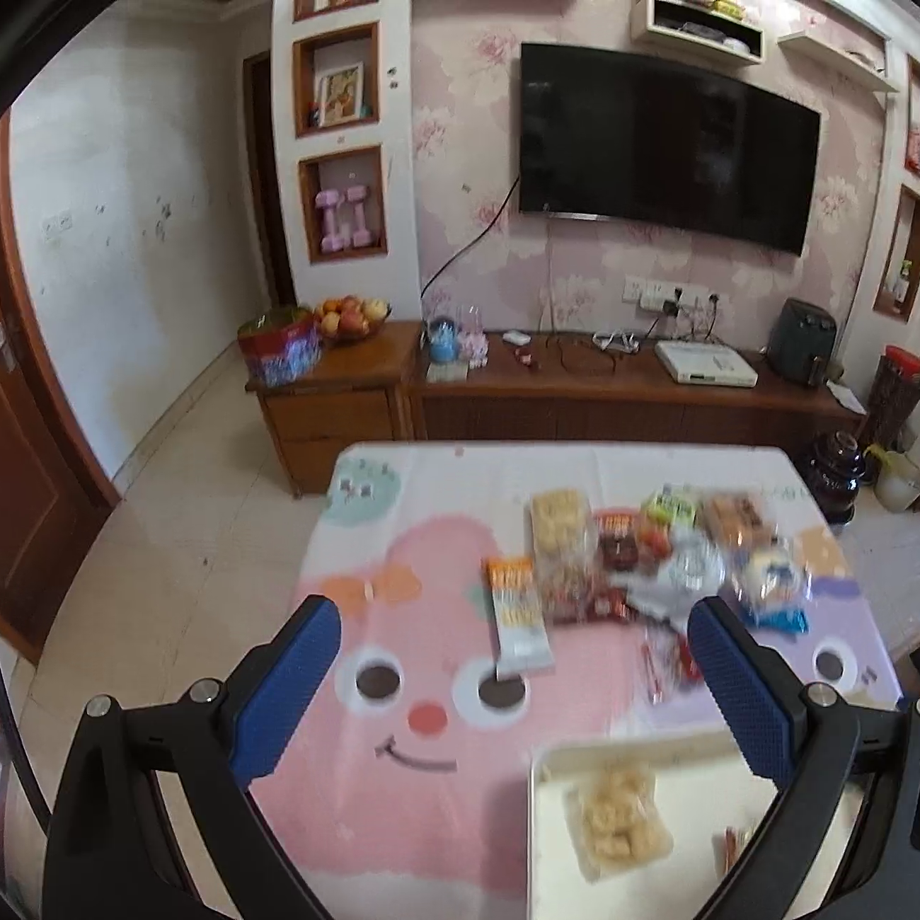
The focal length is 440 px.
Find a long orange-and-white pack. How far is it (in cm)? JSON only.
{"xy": [516, 616], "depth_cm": 38.7}
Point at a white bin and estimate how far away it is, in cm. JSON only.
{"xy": [544, 836], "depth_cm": 24.8}
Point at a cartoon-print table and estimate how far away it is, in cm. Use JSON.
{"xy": [385, 553], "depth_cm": 45.9}
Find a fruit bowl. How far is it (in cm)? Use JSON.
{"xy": [358, 323], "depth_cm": 119.8}
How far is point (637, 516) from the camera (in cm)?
47.0
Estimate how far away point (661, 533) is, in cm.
44.8
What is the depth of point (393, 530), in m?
0.481
